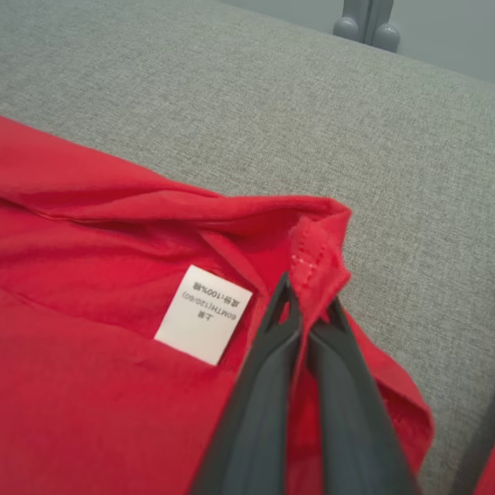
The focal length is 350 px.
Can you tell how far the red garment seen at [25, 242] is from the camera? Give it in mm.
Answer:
approximately 140 mm
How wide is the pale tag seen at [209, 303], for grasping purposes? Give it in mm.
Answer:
approximately 25 mm
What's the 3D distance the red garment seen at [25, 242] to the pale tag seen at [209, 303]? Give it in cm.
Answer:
approximately 8.6 cm
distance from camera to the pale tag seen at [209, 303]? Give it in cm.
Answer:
approximately 12.5 cm
